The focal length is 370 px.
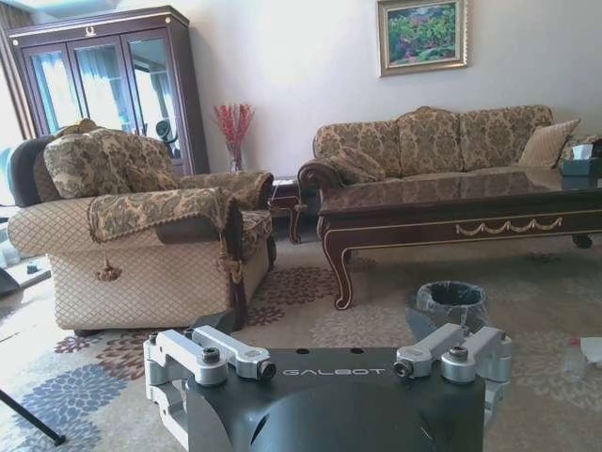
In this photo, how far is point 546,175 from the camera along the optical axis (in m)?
2.037

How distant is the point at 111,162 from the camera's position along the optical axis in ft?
5.860

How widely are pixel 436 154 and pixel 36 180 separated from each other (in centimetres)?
291.9

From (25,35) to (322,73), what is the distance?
267.3 centimetres

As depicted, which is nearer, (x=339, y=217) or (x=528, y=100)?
(x=339, y=217)

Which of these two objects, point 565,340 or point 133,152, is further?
point 133,152

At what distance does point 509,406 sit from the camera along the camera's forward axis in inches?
41.95

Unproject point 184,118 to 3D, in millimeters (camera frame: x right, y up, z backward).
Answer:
(-1068, 1024, -3348)

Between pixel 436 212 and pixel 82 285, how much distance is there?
5.404 feet

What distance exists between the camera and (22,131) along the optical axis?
348.1 cm

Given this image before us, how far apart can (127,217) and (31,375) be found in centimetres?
77.1

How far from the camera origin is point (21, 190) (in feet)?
5.142

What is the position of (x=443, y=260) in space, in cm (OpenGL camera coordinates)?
(90.6, -18.8, -238.0)

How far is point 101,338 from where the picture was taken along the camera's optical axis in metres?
1.762

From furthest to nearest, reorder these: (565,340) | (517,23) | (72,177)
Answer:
(517,23)
(72,177)
(565,340)

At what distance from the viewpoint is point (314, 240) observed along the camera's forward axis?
3.030 metres

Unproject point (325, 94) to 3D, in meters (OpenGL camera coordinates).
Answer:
(0.224, 1.317, -3.569)

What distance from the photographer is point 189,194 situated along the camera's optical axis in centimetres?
147.3

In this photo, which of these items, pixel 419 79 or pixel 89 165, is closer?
pixel 89 165

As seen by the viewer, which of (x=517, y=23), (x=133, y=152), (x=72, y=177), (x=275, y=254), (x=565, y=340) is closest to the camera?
(x=565, y=340)

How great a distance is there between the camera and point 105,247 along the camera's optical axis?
1530 mm

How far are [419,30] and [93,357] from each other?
354.8cm

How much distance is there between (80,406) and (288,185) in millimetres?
2059
